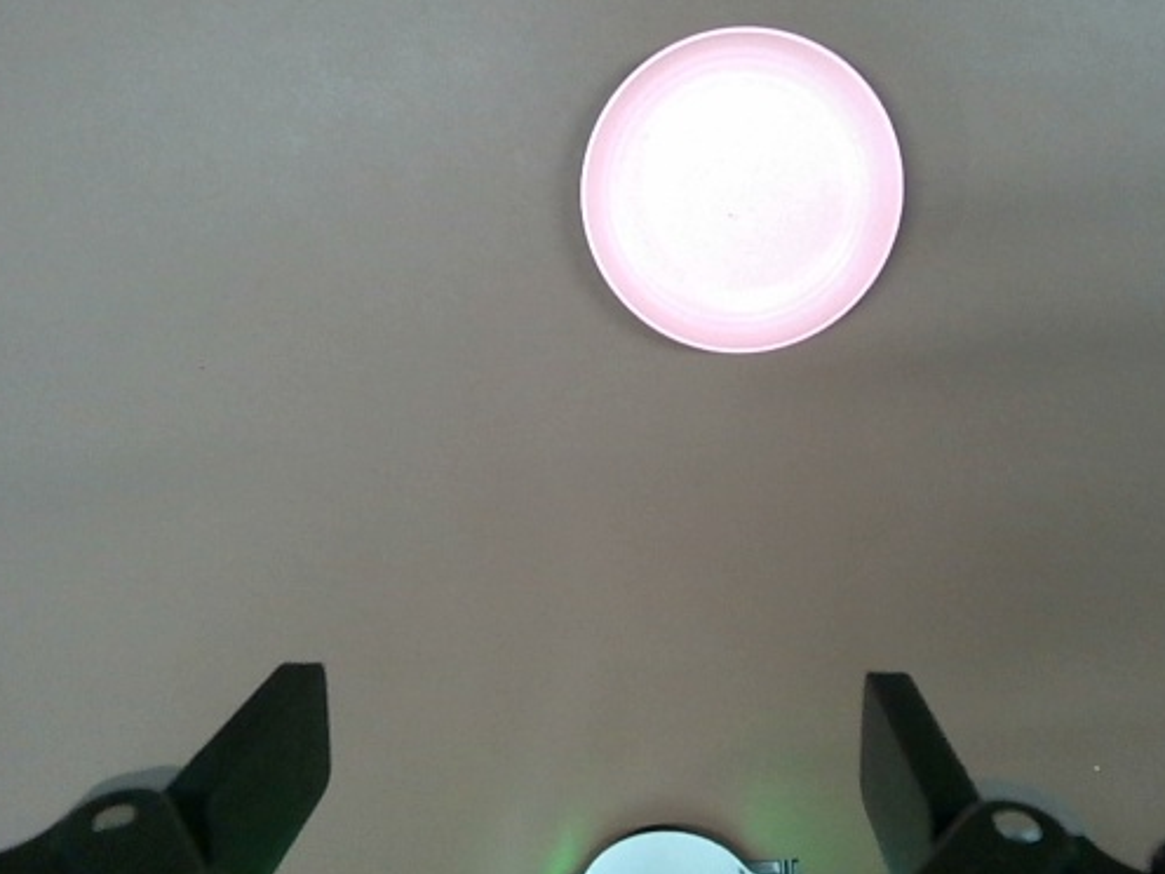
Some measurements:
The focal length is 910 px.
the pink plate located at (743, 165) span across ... 198 mm
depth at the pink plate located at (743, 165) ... 576 mm
